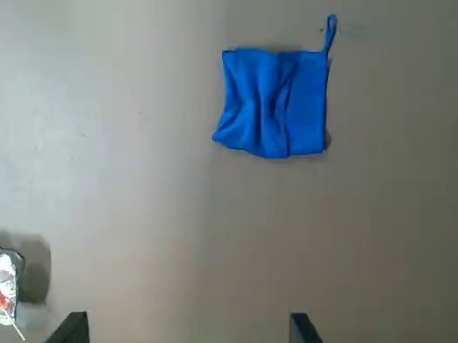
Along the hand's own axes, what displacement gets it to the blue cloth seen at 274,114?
Go 0.101 meters to the right, 0.135 meters up and 0.362 meters forward.
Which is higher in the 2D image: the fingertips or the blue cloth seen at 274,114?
In the 2D image, the blue cloth seen at 274,114 appears higher than the fingertips.
